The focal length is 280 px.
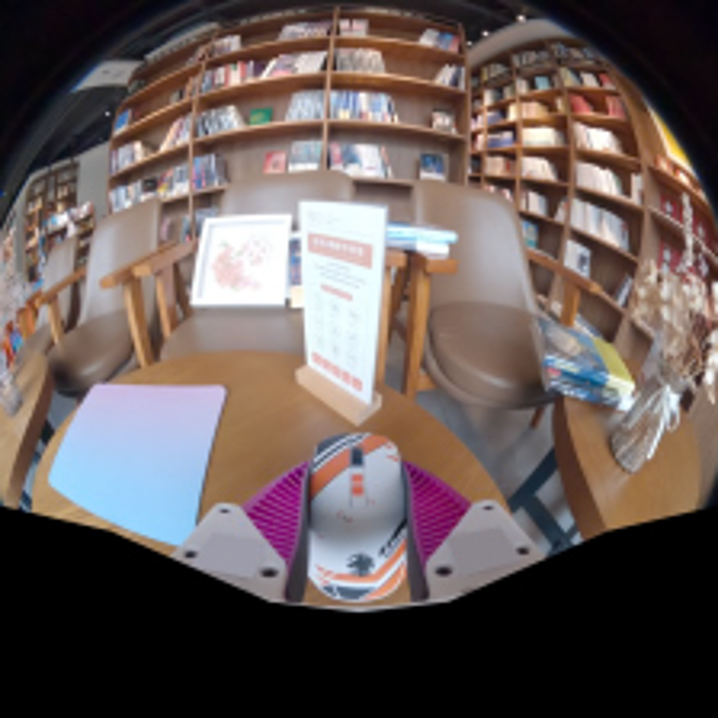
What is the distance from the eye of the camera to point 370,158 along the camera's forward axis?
132.6 centimetres

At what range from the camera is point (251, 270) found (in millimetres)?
736

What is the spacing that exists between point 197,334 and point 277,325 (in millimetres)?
207

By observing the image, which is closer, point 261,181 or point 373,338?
point 373,338

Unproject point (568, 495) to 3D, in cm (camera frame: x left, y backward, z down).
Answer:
(-26.6, -24.4, 17.5)

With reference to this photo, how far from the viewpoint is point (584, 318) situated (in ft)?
5.431

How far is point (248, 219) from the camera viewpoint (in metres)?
0.716

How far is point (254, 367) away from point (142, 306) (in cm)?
54.5

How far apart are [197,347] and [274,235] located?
0.397m

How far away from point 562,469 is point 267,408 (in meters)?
0.387

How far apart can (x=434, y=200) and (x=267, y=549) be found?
3.063ft

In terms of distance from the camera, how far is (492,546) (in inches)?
2.71

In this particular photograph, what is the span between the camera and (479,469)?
9.75 inches

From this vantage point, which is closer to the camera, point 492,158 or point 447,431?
point 447,431

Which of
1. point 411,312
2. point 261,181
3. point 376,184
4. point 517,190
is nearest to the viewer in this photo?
point 411,312

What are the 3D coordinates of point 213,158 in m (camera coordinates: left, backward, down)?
(0.904, -1.211, -1.233)

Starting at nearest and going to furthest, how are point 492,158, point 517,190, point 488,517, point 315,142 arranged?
point 488,517
point 315,142
point 517,190
point 492,158

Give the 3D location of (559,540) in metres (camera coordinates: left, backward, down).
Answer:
(-0.552, -0.479, 0.503)

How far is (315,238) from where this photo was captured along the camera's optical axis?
0.245 metres

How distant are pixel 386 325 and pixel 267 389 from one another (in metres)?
0.385

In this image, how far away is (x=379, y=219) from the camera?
191 mm

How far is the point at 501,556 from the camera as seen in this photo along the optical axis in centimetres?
6.2

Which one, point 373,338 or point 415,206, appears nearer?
point 373,338
